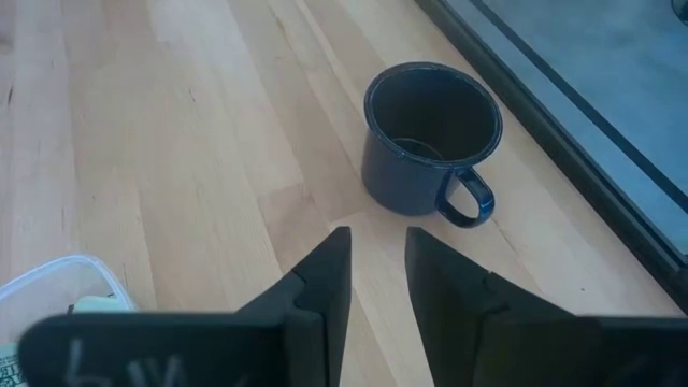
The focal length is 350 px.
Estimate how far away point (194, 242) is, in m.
0.284
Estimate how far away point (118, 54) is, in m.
0.383
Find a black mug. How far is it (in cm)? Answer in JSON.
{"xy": [433, 118], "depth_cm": 31.4}
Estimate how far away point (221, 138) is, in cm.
33.7
